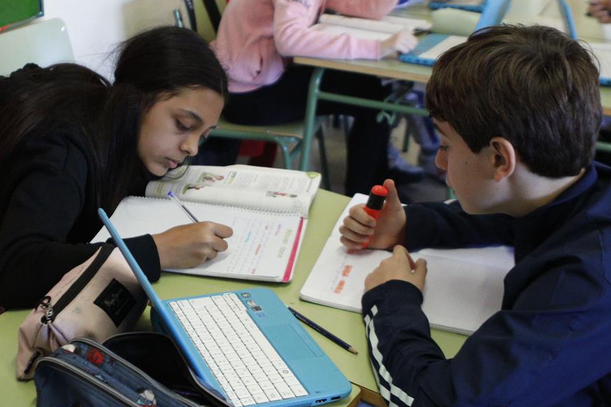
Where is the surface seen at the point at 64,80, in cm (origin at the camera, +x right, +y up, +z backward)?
(-48, 25, -167)

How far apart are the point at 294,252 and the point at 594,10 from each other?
6.51 ft

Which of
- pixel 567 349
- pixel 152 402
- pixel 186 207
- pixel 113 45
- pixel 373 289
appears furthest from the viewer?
pixel 113 45

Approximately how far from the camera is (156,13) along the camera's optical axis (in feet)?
9.80

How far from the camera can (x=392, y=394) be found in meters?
1.19

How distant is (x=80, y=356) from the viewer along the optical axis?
3.23 feet

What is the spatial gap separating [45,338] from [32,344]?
30 millimetres

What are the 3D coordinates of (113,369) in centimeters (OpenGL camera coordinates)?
(-22, -19, -98)

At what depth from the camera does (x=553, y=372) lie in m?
1.14

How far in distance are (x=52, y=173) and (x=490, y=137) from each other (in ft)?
2.40

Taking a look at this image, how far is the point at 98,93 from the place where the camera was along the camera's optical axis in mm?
1656

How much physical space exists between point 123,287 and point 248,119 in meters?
1.66

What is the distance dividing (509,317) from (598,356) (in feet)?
0.38

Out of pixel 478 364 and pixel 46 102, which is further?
pixel 46 102

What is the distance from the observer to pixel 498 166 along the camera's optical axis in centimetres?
126

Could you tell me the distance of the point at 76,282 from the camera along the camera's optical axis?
1146 mm

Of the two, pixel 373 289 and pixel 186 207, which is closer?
pixel 373 289

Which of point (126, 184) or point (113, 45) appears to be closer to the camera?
point (126, 184)

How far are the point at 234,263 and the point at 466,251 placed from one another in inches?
16.3

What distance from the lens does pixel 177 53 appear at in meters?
1.67

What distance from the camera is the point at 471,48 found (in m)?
1.29

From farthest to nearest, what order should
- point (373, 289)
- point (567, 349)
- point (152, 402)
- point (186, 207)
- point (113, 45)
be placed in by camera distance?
point (113, 45)
point (186, 207)
point (373, 289)
point (567, 349)
point (152, 402)

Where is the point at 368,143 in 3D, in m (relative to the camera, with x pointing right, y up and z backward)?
(0.22, 0.22, -3.10)
